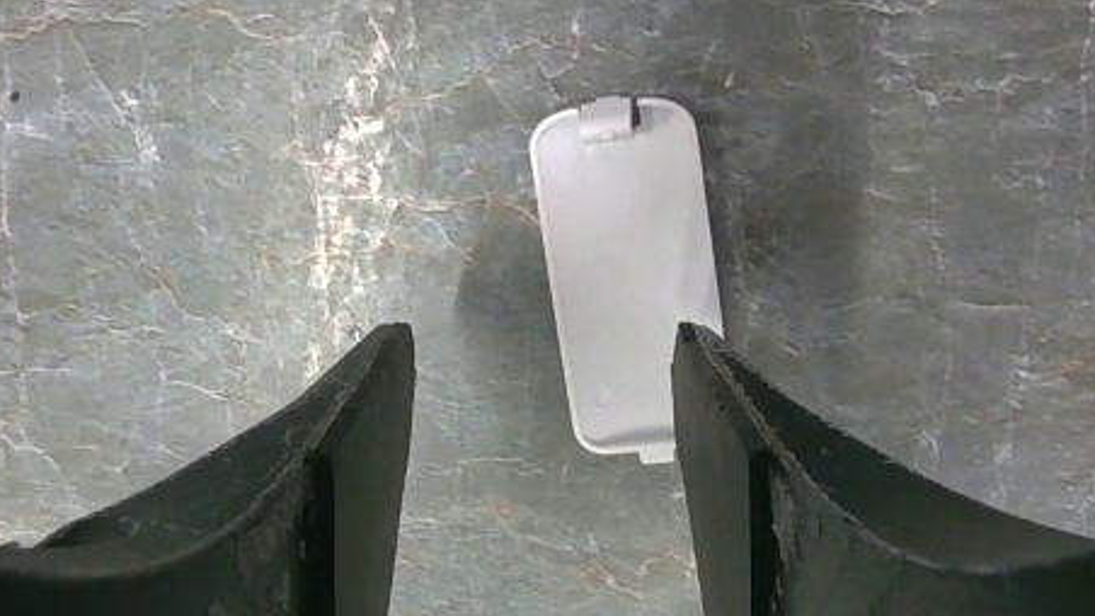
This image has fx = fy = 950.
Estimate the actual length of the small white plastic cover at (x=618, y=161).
The estimate for the length of the small white plastic cover at (x=618, y=161) is 0.065m.

